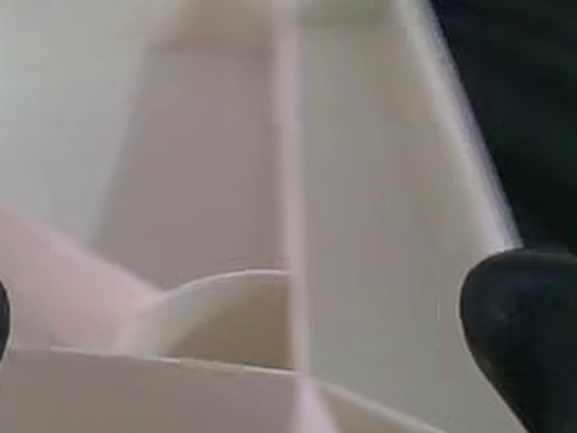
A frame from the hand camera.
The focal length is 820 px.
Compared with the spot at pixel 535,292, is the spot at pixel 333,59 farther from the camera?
Yes

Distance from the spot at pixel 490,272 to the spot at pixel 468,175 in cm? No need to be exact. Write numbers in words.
Fifteen centimetres

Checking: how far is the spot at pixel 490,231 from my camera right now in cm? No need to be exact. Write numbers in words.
Twenty-two centimetres

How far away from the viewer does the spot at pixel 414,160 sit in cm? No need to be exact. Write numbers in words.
Twenty-six centimetres

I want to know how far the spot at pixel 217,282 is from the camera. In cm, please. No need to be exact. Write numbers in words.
Seventeen centimetres

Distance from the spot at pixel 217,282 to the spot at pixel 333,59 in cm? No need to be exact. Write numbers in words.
Fifteen centimetres

